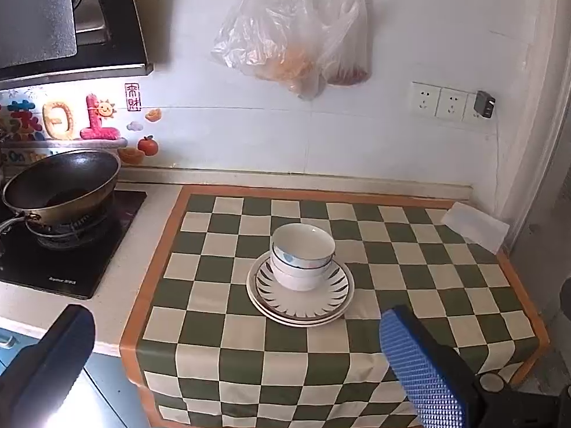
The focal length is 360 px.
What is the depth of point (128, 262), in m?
0.758
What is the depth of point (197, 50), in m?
0.817
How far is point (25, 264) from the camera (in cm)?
72.7
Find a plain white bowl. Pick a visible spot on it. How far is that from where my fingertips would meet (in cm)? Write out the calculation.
Where the fingertips would meet: pixel (234, 295), depth ≈ 13.1 cm
Plain white bowl: pixel (302, 245), depth ≈ 63.9 cm
Forward = object depth − fingertip depth = 63.9 − 13.1 = 50.8 cm
Right of the fingertips ≈ 12.3 cm
Down from the fingertips ≈ 4.3 cm
Total distance = √(forward² + right² + down²) = √(50.8² + 12.3² + 4.3²) = 52.4 cm
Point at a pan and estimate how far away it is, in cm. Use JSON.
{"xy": [60, 188], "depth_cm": 86.7}
